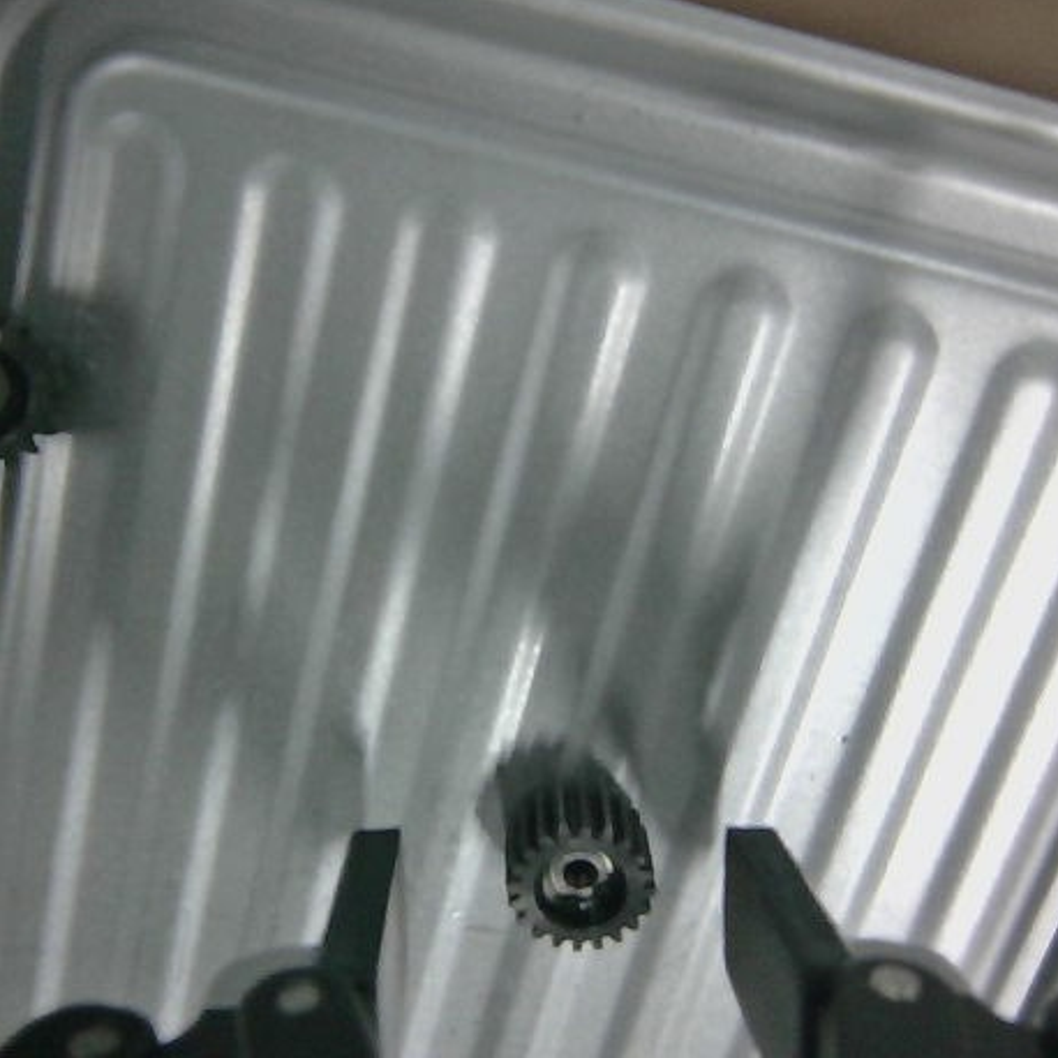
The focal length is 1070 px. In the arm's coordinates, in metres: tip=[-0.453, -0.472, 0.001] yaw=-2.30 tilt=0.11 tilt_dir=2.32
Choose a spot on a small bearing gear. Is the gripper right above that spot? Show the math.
Small bearing gear: at (569, 867)
Where the gripper would land: (561, 890)
Gap right in the picture ≈ 0.001 m
Gap up in the picture ≈ 0.005 m
Picture right, in the arm's axes = (cos(yaw), sin(yaw)) = (cos(-2.30), sin(-2.30)) = (-0.666, -0.746)
Picture up, in the arm's axes = (-sin(yaw), cos(yaw)) = (0.746, -0.666)
Move = gap right · picture right + gap up · picture up = 0.001 · (-0.666, -0.746) + 0.005 · (0.746, -0.666) = (0.003, -0.004) m
New position = tip + move = (-0.453, -0.472) + (0.003, -0.004) = (-0.450, -0.476) m
Distance to move = √(0.003² + (-0.004)²) = 0.005 m
Lined up (within 0.02 m)? 0.005 < 0.02, so yes
